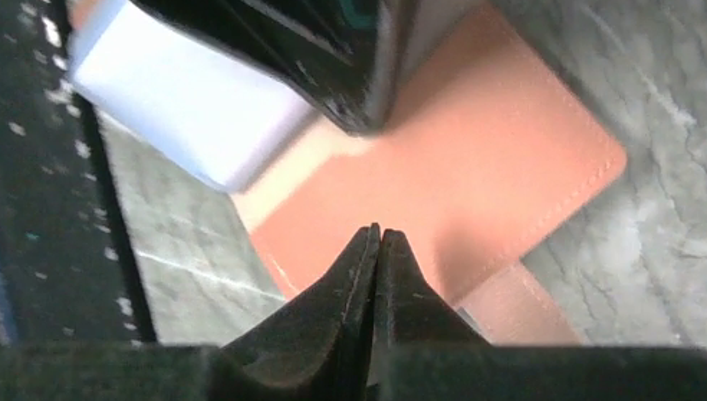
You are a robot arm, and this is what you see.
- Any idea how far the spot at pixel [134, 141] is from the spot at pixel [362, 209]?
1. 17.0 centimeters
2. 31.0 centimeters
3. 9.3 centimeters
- 3
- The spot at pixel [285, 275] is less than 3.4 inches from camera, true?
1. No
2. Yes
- 1
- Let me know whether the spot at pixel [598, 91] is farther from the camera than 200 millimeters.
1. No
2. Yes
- 1
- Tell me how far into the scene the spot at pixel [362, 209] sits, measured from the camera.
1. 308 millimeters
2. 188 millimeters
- 2
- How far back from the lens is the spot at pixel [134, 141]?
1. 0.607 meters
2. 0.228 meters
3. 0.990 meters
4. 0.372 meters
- 2
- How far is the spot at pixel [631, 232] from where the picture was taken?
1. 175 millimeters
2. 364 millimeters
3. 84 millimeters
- 1
